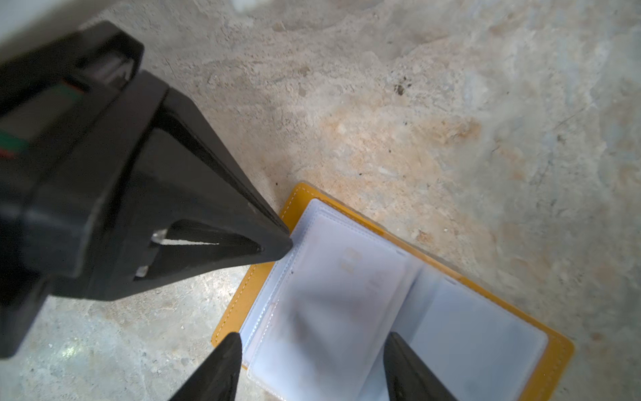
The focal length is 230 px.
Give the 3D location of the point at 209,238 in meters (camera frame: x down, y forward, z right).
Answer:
(0.018, 0.110, -0.056)

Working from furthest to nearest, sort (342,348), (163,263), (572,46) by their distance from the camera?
(572,46) > (342,348) > (163,263)

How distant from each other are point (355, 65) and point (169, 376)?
217mm

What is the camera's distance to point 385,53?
14.9 centimetres

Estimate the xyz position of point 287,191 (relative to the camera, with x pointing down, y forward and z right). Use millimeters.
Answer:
(-5, 141, -21)

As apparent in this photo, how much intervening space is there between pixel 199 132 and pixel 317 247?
78 millimetres

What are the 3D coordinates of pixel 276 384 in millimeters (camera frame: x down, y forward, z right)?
(94, 117, -24)

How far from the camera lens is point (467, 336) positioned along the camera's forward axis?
115 millimetres

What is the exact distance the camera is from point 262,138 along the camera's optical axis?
0.147m

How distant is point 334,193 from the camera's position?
13.9 cm

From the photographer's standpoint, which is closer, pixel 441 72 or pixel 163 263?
pixel 163 263

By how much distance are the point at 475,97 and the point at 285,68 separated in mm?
116

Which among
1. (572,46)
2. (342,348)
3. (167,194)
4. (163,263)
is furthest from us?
(572,46)

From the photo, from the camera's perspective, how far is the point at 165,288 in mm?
139

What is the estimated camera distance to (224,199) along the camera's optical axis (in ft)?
0.260

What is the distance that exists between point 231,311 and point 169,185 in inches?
3.90

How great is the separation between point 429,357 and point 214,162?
0.135 meters

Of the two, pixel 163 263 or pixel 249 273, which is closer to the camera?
pixel 163 263

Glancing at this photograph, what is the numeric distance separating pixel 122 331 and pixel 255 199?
134 millimetres

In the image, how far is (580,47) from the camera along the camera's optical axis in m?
0.140

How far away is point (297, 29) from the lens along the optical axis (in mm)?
156

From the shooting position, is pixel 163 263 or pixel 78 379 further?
pixel 78 379

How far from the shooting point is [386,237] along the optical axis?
132mm
